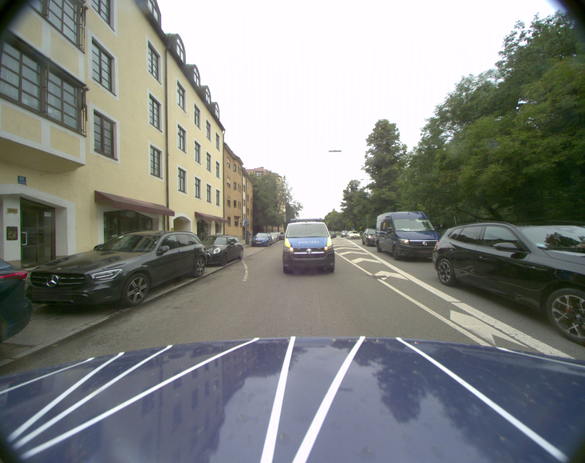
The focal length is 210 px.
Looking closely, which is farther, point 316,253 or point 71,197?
point 71,197

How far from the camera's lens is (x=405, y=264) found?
9.65m

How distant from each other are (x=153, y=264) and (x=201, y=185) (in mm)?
16700

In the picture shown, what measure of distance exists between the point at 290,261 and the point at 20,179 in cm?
905

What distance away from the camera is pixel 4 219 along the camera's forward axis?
6.42 metres

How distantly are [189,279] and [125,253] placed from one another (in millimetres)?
1894

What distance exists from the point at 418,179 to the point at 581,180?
12049 mm

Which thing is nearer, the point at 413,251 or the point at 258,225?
the point at 413,251

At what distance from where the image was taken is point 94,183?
30.0 feet

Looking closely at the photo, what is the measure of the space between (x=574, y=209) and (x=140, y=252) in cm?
2125

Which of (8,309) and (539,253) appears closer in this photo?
(8,309)

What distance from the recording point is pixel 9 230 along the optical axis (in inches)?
257

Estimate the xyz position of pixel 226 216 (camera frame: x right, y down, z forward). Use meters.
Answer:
(-8.98, -2.31, 27.56)

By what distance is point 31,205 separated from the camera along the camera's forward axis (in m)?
7.12

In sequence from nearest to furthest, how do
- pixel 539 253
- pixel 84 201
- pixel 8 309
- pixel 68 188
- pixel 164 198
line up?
pixel 8 309 → pixel 539 253 → pixel 68 188 → pixel 84 201 → pixel 164 198

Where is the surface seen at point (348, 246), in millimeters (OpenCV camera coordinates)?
(5493, 1230, 20617)

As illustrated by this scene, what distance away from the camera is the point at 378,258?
451 inches

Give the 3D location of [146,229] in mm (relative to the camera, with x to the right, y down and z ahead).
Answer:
(-9648, -309, 13430)

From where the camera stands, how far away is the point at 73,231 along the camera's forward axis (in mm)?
8160

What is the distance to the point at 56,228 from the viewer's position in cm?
785

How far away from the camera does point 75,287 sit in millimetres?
3728

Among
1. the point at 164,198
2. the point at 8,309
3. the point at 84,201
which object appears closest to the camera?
the point at 8,309

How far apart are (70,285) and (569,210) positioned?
21645 millimetres
